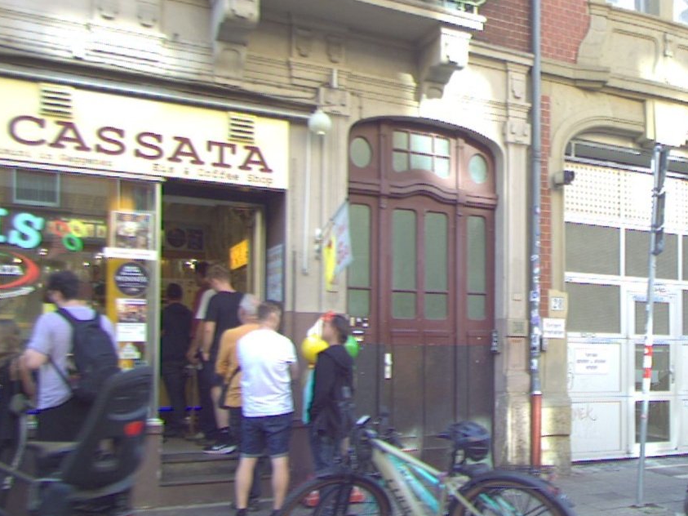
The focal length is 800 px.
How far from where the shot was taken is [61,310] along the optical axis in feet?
20.6

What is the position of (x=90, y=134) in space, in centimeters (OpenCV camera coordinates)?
(-205, -96, 732)

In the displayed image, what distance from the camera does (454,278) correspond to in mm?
8610

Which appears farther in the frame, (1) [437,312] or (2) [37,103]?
(1) [437,312]

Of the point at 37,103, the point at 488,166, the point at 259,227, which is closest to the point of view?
the point at 37,103

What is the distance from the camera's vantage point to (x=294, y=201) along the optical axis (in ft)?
25.9

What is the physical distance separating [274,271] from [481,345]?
237cm

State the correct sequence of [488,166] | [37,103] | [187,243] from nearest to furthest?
[37,103] → [488,166] → [187,243]

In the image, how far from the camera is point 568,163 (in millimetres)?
9317

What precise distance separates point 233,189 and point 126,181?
3.13 feet

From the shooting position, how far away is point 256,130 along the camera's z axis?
25.7 ft

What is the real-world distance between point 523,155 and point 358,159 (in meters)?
1.90

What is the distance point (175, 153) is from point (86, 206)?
5.15 meters

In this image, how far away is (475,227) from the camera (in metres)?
9.32

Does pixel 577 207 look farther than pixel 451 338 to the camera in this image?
Yes

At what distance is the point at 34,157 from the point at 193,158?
123 cm

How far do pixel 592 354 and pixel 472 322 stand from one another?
1676mm

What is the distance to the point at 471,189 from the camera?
343 inches

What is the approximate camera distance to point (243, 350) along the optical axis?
648 centimetres

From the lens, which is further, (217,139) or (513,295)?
(513,295)

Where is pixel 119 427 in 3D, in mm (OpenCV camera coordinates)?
(-888, 665, 3423)

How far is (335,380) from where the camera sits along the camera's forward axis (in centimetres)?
643

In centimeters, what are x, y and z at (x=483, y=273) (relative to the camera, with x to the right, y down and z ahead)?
(154, 15, 880)
